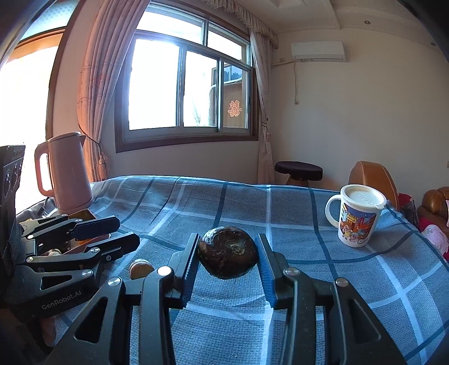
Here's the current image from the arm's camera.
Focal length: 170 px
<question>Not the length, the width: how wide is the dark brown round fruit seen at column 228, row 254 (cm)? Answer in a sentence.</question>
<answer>A grasp on the dark brown round fruit seen at column 228, row 254 requires a jaw opening of about 3.7 centimeters.</answer>
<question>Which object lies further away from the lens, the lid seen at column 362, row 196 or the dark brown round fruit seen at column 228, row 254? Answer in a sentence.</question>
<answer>From the camera's viewpoint, the farther of the lid seen at column 362, row 196 and the dark brown round fruit seen at column 228, row 254 is the lid.</answer>
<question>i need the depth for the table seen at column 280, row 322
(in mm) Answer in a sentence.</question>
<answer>Along the camera's viewing axis, the table seen at column 280, row 322 is 138 millimeters out.</answer>
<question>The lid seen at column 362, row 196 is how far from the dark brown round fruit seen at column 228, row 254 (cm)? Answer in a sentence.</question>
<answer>The distance separating the dark brown round fruit seen at column 228, row 254 and the lid seen at column 362, row 196 is roughly 30.2 centimeters.</answer>
